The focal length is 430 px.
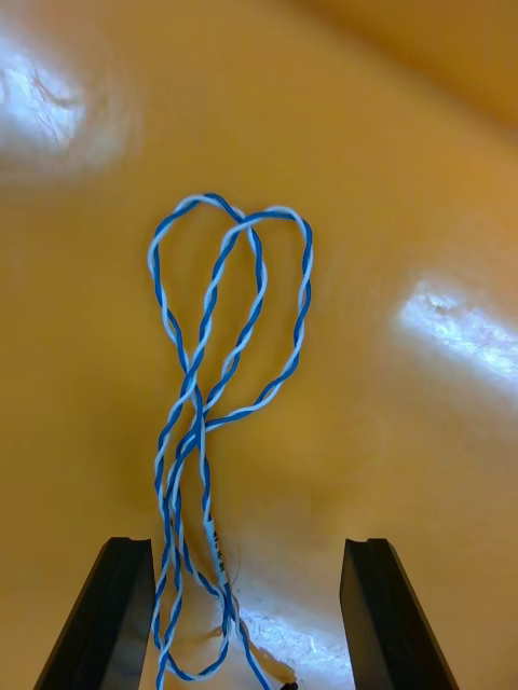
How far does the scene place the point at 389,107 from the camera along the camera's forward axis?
95mm

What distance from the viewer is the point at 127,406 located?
0.108 meters

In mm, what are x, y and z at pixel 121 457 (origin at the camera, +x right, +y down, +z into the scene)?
(-34, 30, 111)

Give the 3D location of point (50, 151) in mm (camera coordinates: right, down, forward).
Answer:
(-45, -44, 95)

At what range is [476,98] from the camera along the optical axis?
95 millimetres

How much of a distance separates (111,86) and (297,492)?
4.25 inches

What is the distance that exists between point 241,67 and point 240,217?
0.106 ft

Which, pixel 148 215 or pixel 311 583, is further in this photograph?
pixel 311 583

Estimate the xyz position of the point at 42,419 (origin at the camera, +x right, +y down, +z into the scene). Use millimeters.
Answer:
(-53, 19, 109)

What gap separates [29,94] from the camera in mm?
93

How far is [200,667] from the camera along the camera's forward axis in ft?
0.412

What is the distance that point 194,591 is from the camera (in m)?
0.120

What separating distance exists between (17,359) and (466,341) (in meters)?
0.112

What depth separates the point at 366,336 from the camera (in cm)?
10.6

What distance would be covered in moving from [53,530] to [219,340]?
71 mm

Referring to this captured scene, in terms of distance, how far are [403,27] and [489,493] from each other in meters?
0.117

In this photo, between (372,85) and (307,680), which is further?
(307,680)

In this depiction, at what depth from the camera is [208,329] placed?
0.102m

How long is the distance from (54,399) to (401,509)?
97 mm

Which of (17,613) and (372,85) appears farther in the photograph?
(17,613)

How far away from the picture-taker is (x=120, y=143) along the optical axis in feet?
0.313
